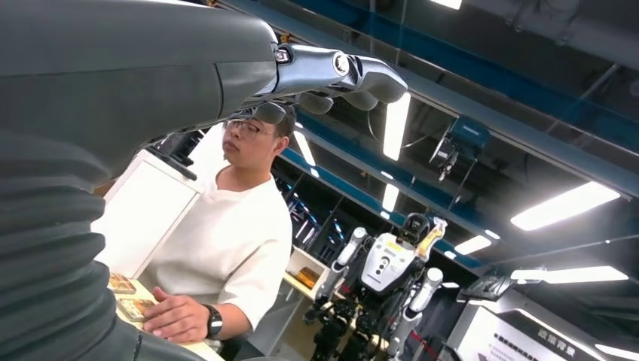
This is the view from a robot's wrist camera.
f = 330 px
<question>Let me know whether pixel (x=249, y=249) is farther from the camera than 50 cm.
[A] No
[B] Yes</question>
<answer>[B] Yes</answer>
<question>In this picture, how far from the camera is pixel (x=442, y=204)?
[A] 424 cm
[B] 97 cm
[C] 47 cm
[D] 203 cm</question>
<answer>[A] 424 cm</answer>
<question>Now determine: pixel (x=298, y=261) or pixel (x=484, y=323), which is farther from the camera?
[A] pixel (x=298, y=261)
[B] pixel (x=484, y=323)</question>
<answer>[B] pixel (x=484, y=323)</answer>
<question>Find the depth of pixel (x=447, y=96).
[A] 241 cm
[B] 135 cm
[C] 430 cm
[D] 767 cm</question>
<answer>[A] 241 cm</answer>
<question>Please report the distance between the lens and pixel (x=327, y=339).
[A] 144 cm
[B] 209 cm</question>
<answer>[B] 209 cm</answer>
<question>Please report the distance between the lens and pixel (x=280, y=307).
[A] 473 cm
[B] 294 cm</question>
<answer>[B] 294 cm</answer>
